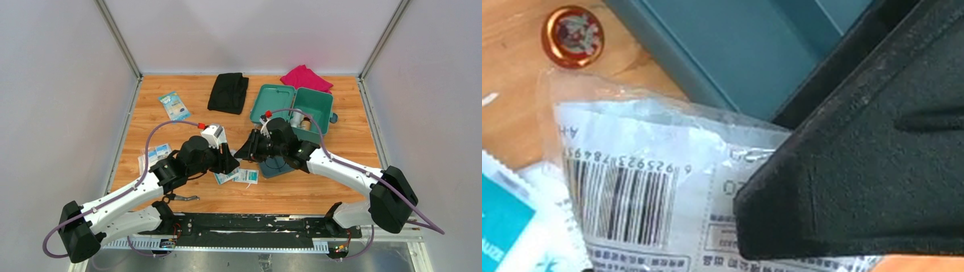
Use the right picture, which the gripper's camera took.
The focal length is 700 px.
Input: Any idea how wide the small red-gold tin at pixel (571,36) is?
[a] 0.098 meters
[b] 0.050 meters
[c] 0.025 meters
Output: [c]
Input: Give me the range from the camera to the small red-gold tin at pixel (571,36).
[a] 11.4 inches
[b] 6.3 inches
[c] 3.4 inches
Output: [a]
